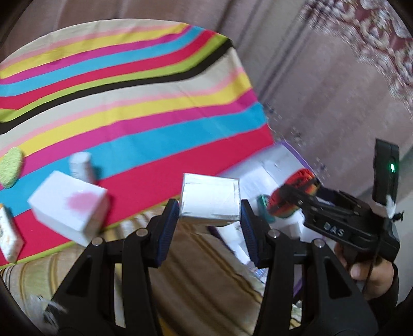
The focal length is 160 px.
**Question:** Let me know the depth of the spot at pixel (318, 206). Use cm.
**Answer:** 12.3 cm

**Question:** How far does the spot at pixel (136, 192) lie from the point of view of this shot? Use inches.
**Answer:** 7.6 in

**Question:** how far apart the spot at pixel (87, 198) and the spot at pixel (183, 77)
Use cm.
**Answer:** 41.0 cm

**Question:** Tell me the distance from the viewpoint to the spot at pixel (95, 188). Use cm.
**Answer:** 14.4 cm

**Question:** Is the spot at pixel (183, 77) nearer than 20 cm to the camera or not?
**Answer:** no

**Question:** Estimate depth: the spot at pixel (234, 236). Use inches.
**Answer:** 11.2 in

